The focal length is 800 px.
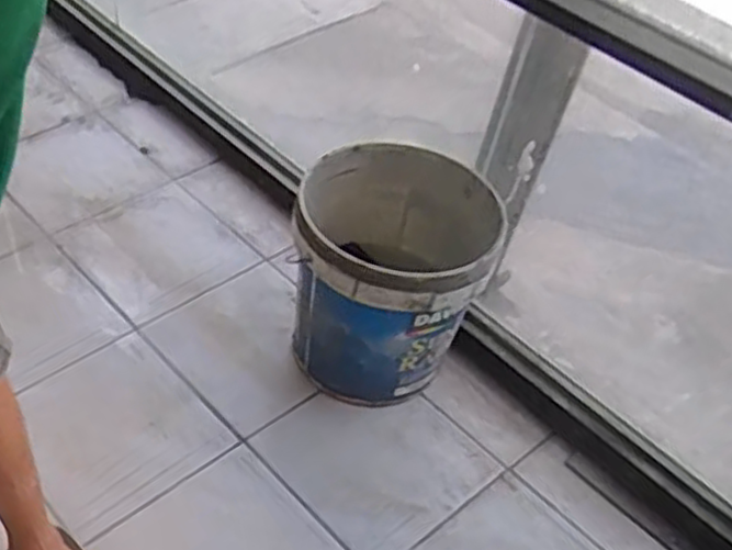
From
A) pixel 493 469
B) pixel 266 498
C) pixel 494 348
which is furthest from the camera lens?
pixel 494 348

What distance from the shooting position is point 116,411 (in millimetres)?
1273

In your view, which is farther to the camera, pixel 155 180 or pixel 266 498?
pixel 155 180

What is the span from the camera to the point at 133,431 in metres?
1.249

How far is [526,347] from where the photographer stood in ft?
4.693

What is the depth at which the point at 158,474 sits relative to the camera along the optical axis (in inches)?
47.26

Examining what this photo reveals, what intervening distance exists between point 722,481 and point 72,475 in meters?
1.011

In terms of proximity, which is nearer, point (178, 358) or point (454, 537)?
point (454, 537)

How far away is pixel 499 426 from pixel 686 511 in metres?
0.306

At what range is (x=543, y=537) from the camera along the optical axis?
1226 millimetres

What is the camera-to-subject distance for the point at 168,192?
68.57 inches

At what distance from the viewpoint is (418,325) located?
122.7cm

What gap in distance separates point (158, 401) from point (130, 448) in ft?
0.337

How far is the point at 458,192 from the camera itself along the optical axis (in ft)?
4.505

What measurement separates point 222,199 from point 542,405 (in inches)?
31.55

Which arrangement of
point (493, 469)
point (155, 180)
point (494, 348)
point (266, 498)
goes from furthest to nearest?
point (155, 180), point (494, 348), point (493, 469), point (266, 498)

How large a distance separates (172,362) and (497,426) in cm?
57.2

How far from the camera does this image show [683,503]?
127.1 cm

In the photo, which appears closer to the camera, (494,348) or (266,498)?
(266,498)

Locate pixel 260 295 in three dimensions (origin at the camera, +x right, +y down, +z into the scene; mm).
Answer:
(-206, 43, 1536)

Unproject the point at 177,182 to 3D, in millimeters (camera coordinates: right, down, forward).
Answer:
(-418, -198, 1758)

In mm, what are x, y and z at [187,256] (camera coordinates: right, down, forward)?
(-373, -36, 1640)

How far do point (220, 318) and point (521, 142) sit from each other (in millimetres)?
618
